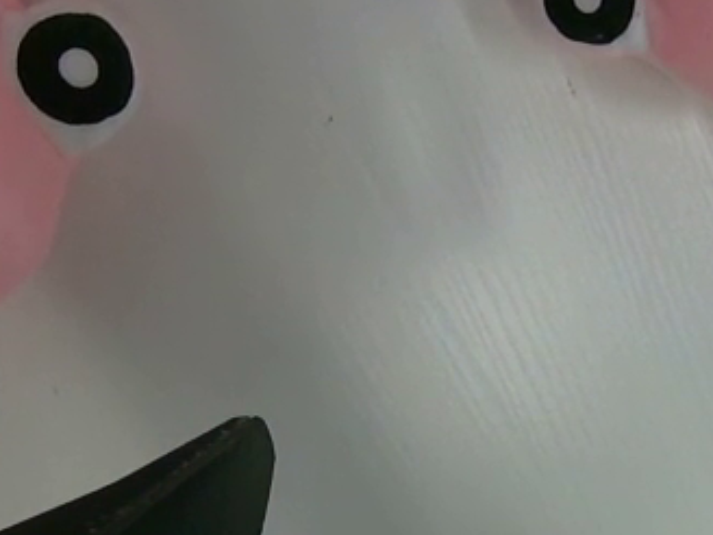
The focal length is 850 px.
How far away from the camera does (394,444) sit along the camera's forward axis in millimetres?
329

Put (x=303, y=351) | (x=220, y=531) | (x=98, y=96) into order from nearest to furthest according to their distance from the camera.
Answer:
(x=220, y=531) → (x=98, y=96) → (x=303, y=351)

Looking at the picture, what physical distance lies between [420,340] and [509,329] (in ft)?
0.112

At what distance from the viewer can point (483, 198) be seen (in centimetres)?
31.0

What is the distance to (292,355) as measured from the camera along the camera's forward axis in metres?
0.322

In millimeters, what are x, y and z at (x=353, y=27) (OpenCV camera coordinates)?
(0, -81, 298)

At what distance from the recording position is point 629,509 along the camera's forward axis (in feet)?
1.104

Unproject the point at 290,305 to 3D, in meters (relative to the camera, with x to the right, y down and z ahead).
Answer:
(-0.023, 0.014, 0.318)

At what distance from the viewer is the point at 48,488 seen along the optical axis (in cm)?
33.2

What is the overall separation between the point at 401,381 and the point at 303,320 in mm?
43

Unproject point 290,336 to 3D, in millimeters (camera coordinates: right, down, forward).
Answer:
(-24, 26, 320)

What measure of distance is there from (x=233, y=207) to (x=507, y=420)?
130mm

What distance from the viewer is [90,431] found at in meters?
0.328

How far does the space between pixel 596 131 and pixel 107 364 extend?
0.643ft

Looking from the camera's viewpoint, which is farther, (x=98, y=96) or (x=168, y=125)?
(x=168, y=125)

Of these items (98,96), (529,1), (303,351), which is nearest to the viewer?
(98,96)

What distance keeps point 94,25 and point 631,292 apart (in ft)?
0.664

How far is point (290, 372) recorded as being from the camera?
323mm

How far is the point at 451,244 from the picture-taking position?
0.313 metres

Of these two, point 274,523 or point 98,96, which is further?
point 274,523

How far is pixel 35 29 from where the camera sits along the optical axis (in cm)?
24.3

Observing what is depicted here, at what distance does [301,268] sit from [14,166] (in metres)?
0.105

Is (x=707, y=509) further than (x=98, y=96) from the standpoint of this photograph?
Yes
